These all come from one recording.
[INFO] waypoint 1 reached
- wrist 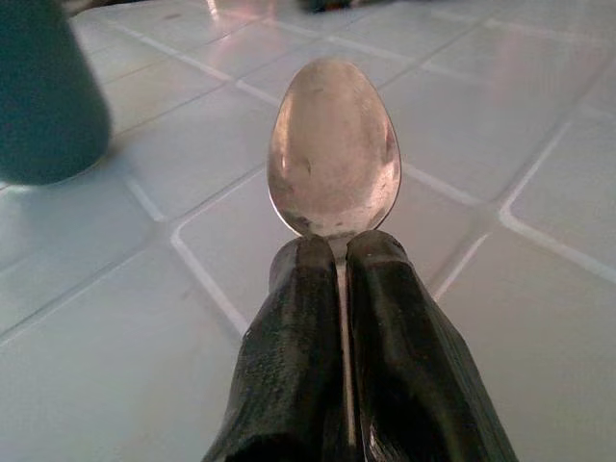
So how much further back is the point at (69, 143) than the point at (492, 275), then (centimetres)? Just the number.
6.4
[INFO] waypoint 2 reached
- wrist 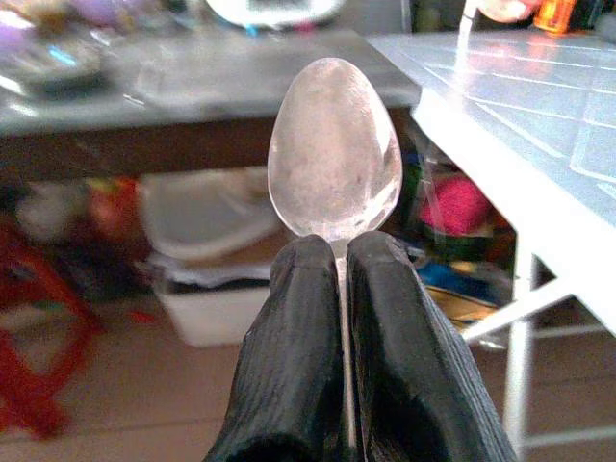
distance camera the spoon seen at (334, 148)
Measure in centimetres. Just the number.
12.5
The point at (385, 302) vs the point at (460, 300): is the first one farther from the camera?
No.
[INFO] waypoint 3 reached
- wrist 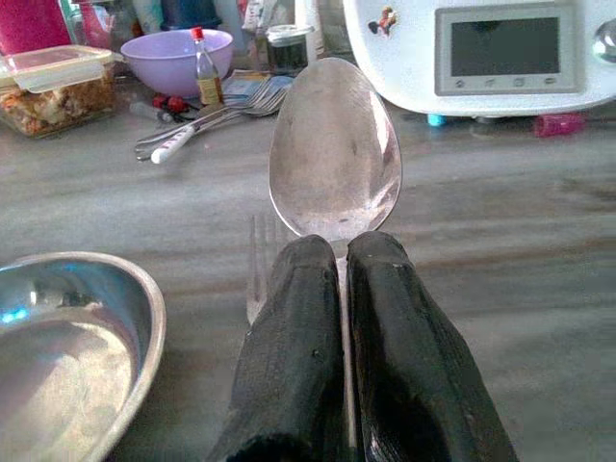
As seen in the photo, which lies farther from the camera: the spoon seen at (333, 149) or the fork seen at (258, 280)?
fork
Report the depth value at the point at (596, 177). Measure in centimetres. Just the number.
27.4
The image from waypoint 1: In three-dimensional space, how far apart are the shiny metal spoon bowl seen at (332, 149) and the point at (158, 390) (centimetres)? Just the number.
8.6
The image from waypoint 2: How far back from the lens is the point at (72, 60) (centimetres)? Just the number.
47.9
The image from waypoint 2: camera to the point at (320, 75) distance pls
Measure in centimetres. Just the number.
12.6
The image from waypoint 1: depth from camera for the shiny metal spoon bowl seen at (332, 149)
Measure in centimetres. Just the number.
12.1
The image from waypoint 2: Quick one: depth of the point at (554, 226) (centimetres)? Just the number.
23.8
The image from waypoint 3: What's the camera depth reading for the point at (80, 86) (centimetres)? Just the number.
41.5
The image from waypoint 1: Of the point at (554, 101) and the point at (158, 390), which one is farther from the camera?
point at (554, 101)
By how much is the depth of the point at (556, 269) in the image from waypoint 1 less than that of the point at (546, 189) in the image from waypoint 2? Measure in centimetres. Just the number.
11.9
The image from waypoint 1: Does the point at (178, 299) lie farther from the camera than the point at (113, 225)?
No.
